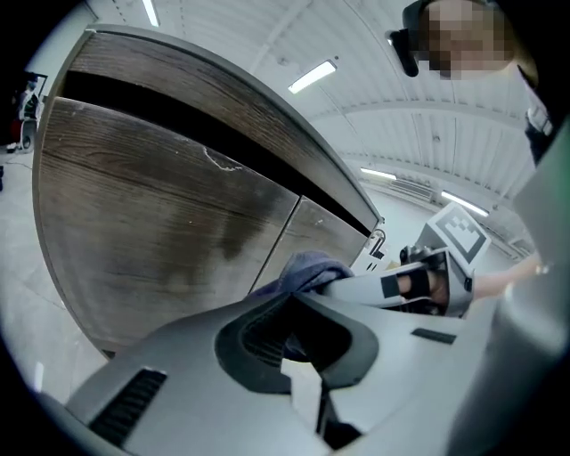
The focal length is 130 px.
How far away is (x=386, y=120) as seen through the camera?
1.796 m

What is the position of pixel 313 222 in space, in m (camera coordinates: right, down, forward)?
(0.048, -0.011, 0.251)

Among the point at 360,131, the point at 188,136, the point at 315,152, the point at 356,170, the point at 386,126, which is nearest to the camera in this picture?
the point at 188,136

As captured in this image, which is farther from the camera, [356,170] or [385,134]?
[356,170]

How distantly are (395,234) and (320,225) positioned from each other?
455.0cm

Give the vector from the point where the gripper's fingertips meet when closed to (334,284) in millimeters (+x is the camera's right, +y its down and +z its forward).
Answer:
(38, 2, 13)

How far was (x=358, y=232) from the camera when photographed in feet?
1.284

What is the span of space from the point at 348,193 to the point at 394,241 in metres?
4.473

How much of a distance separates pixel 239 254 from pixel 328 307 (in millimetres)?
156

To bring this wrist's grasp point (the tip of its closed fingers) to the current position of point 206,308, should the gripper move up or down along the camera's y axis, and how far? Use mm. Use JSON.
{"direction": "down", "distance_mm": 96}

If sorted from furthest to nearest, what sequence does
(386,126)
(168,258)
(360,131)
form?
(360,131)
(386,126)
(168,258)

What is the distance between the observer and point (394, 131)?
192.0 cm

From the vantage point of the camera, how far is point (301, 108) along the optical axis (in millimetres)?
2818

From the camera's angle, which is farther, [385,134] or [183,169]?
[385,134]

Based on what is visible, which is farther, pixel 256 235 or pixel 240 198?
pixel 256 235

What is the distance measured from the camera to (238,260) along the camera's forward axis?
19.9 cm

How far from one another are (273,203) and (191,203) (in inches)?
4.15

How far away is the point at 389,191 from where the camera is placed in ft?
12.128

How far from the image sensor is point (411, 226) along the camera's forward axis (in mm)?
3120

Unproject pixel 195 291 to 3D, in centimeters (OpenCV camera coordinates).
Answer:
(-14.7, 10.3, 18.0)

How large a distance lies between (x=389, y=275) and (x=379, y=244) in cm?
149.6

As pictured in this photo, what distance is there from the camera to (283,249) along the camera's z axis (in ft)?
0.794

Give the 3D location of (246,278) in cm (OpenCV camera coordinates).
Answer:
(-7.3, 9.0, 22.6)

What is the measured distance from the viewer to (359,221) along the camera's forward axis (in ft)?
1.163

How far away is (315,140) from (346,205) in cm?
16.0

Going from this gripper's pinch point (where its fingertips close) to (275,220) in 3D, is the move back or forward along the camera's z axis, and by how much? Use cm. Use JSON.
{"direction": "forward", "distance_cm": 9.3}

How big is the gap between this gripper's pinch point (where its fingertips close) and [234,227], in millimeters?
114
